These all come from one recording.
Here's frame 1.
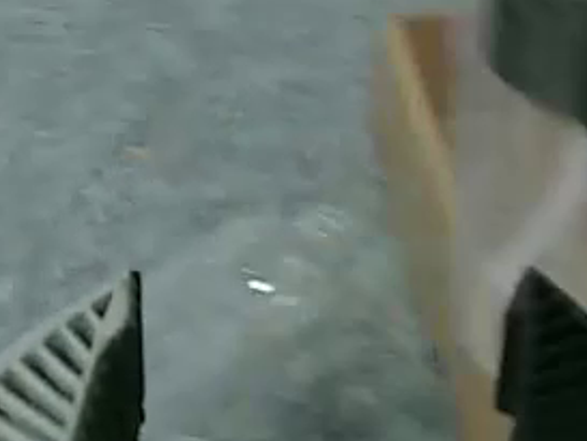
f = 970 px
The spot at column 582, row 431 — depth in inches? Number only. 3.8
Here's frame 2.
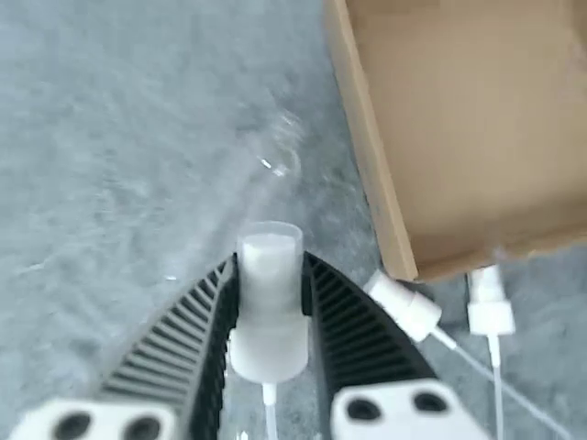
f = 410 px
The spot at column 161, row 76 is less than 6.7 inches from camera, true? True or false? False
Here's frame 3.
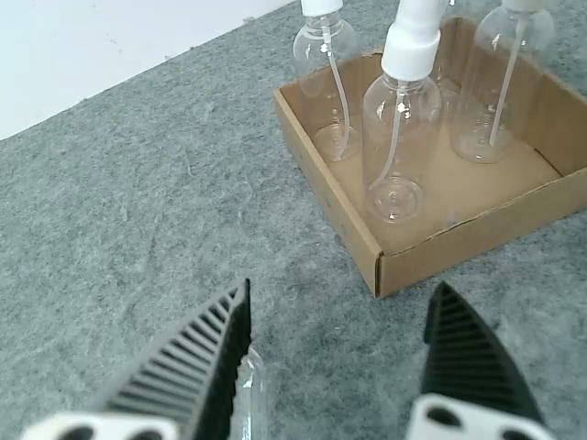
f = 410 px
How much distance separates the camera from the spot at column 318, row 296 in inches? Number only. 10.6
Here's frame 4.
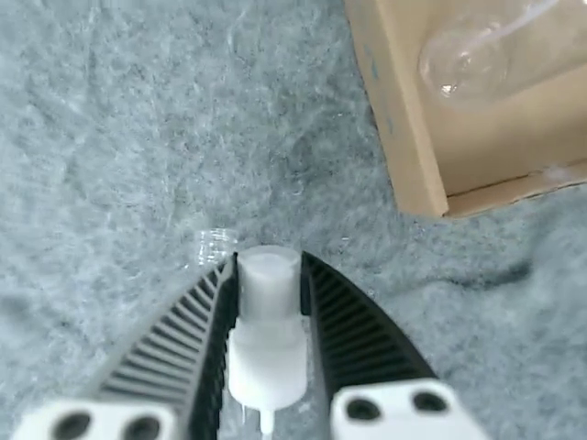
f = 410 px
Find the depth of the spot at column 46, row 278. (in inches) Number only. 7.6
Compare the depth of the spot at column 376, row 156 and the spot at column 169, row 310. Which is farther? spot at column 376, row 156
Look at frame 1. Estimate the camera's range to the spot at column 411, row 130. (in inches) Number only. 10.8
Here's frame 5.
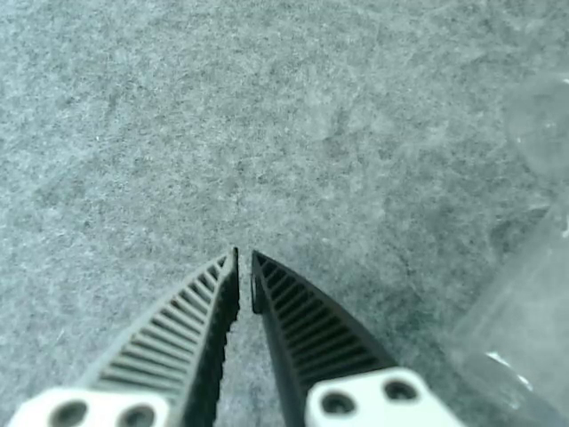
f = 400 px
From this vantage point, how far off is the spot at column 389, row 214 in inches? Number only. 6.2
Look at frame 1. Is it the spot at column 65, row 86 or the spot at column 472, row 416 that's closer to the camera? spot at column 472, row 416
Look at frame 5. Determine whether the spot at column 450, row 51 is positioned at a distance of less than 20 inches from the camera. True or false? True
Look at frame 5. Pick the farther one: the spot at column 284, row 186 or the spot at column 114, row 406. spot at column 284, row 186
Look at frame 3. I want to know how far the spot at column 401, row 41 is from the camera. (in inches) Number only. 7.3
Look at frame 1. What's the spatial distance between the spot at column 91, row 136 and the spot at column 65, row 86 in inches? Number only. 1.0
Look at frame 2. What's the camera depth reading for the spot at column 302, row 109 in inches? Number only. 11.9
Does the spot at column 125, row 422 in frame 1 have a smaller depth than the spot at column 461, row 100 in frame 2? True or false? True
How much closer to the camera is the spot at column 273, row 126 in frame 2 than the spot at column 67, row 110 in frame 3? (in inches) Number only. 5.3
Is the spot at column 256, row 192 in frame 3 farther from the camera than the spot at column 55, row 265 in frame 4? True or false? True
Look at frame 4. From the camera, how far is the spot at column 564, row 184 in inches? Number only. 7.0
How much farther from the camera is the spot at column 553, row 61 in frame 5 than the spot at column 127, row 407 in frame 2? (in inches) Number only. 3.9
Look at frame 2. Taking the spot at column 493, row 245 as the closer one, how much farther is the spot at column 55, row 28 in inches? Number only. 2.5
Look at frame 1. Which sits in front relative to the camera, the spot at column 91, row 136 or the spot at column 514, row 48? spot at column 514, row 48
